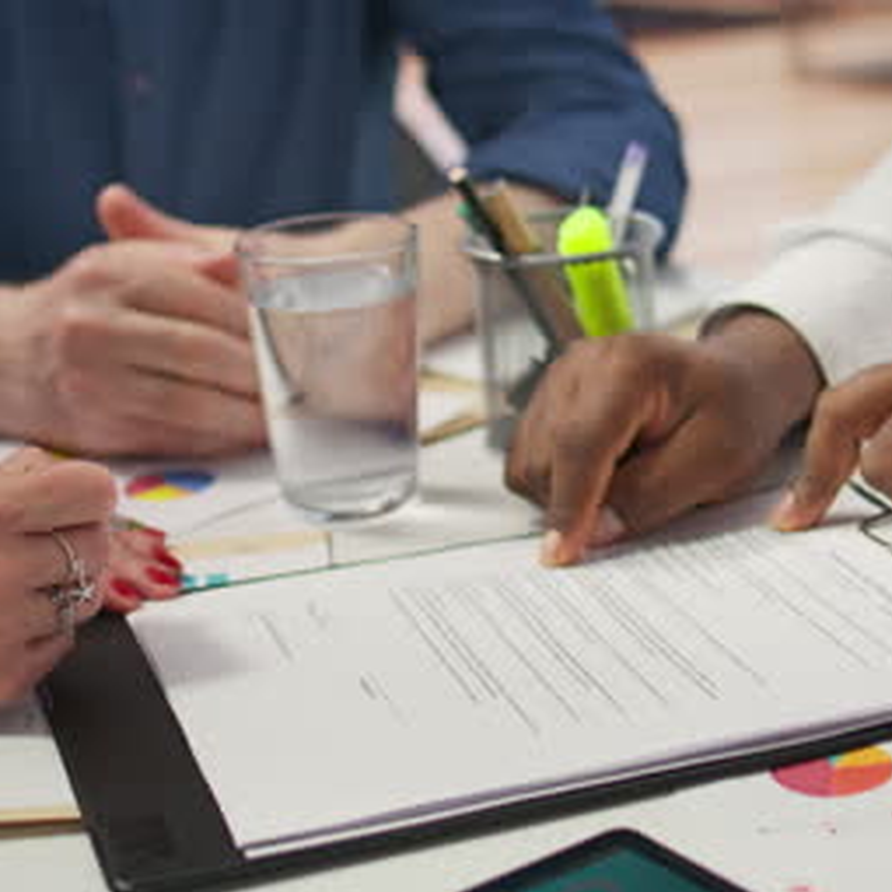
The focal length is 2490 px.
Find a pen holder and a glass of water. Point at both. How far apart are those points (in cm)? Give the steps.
Pen holder: pixel (522, 306), depth ≈ 99.3 cm
Glass of water: pixel (337, 358), depth ≈ 96.4 cm
Gap in the image plane ≈ 7.6 cm
Depth gap = 99.3 - 96.4 = 2.9 cm
Total distance = sqrt(gap in the image plane^2 + depth gap^2) = sqrt(7.6^2 + 2.9^2) = 8.1 cm
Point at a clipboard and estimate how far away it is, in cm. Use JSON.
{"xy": [190, 823], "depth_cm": 74.9}
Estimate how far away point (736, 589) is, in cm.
86.1
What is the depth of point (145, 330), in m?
1.037
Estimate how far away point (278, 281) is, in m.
0.973
